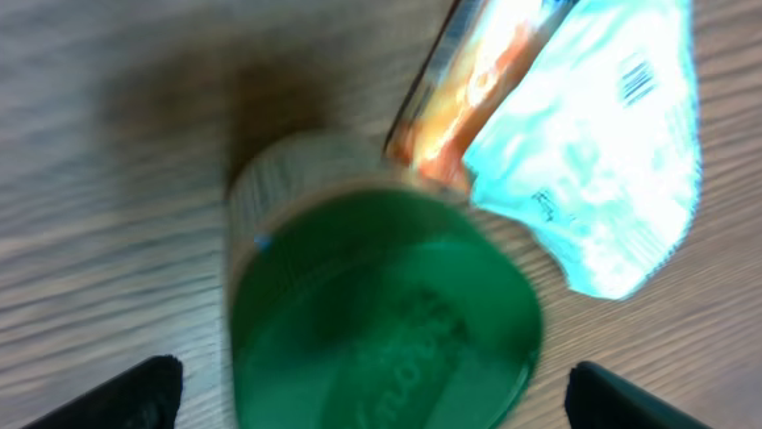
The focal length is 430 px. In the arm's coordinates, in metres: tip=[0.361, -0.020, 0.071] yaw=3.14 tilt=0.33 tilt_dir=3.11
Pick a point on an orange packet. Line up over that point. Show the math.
Orange packet: at (502, 24)
Spot straight below the gripper: (375, 381)
Error right in the picture ≈ 0.051 m
Error up in the picture ≈ 0.072 m
Picture right, in the arm's axes = (cos(yaw), sin(yaw)) = (cos(3.14), sin(3.14)) = (-1.000, 0.002)
Picture up, in the arm's axes = (-sin(yaw), cos(yaw)) = (-0.002, -1.000)
Move = error right × picture right + error up × picture up = 0.051 × (-1.000, 0.002) + 0.072 × (-0.002, -1.000) = (-0.051, -0.072) m
New position = tip + move = (0.361, -0.020) + (-0.051, -0.072) = (0.310, -0.092) m
Distance to move = √((-0.051)² + (-0.072)²) = 0.088 m
Lined up before the move (within 0.02 m)? 0.088 ≥ 0.02, so no
